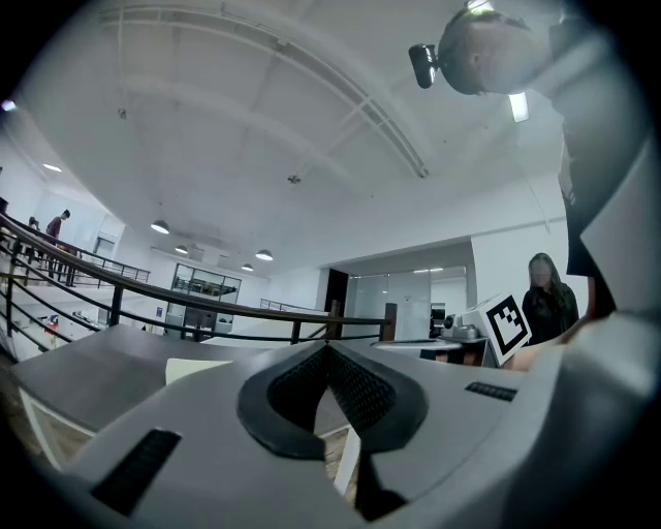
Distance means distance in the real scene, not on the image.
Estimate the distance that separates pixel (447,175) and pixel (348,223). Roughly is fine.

2.2 m

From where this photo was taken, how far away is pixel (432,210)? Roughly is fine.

2.1 m

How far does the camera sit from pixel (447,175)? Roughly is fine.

2.0 m

